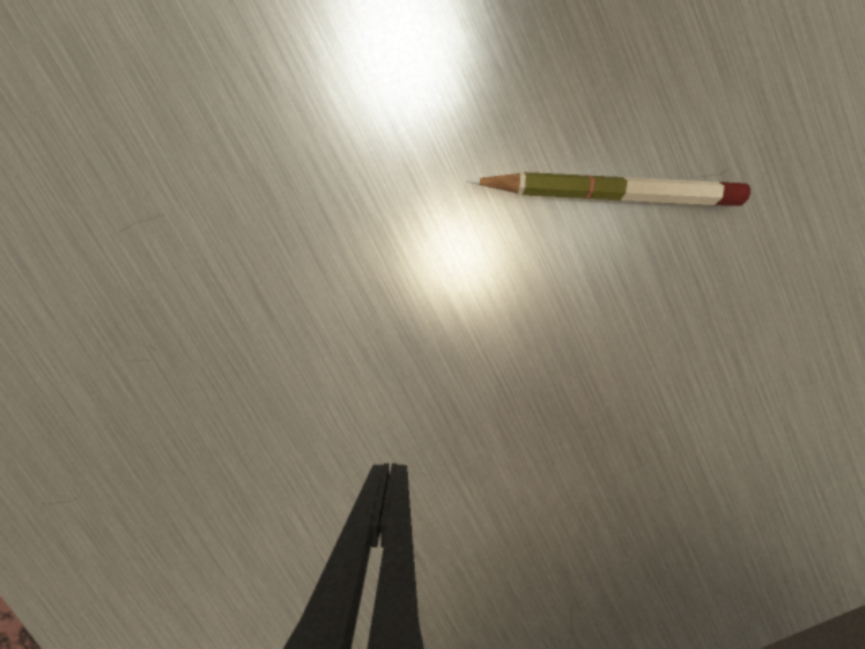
Fingertips: closer than 20 cm to the pencil? Yes
Fingertips: closer than 7 cm to the spot at pixel x=320, y=503? No
Fingertips: closer than 36 cm to the spot at pixel x=325, y=141? Yes
Fingertips: closer than 10 cm to the spot at pixel x=275, y=630? No
